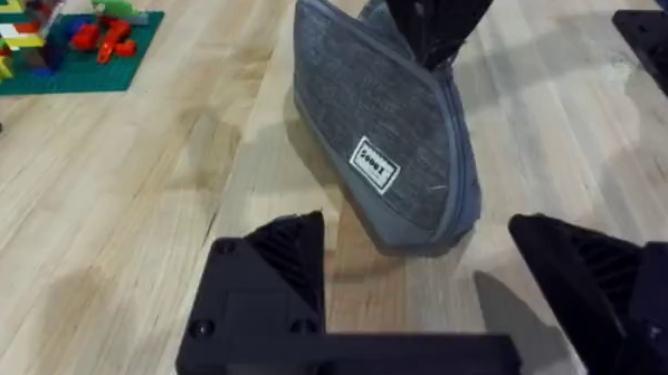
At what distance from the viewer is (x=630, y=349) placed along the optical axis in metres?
0.12

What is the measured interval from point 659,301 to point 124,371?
0.24m

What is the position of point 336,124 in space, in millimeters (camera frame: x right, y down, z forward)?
(2, -43, 280)

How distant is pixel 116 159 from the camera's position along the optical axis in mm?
331

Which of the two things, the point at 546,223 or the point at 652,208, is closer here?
the point at 546,223

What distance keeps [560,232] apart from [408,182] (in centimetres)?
8.6

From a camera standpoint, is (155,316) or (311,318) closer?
(311,318)

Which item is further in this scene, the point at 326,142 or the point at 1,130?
the point at 1,130

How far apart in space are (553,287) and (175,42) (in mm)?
439

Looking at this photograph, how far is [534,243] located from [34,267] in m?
0.30

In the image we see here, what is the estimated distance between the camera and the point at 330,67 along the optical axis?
282 millimetres

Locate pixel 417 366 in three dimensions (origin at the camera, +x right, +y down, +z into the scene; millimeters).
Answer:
(20, 44, 100)

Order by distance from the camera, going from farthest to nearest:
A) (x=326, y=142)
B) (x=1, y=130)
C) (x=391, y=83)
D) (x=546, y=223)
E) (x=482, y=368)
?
(x=1, y=130), (x=326, y=142), (x=391, y=83), (x=546, y=223), (x=482, y=368)

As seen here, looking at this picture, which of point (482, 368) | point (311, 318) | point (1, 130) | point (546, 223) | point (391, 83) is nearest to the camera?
point (482, 368)

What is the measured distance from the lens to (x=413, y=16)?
202 millimetres

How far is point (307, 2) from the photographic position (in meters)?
0.30

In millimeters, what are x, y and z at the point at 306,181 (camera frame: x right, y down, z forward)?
(-21, -5, 314)

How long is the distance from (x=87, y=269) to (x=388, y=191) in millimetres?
202

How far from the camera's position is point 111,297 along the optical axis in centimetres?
24.9

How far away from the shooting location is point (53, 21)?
1.321ft

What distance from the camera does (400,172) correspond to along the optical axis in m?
0.24

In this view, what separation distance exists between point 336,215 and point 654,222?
220 mm

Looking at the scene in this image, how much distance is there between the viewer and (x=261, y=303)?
129mm
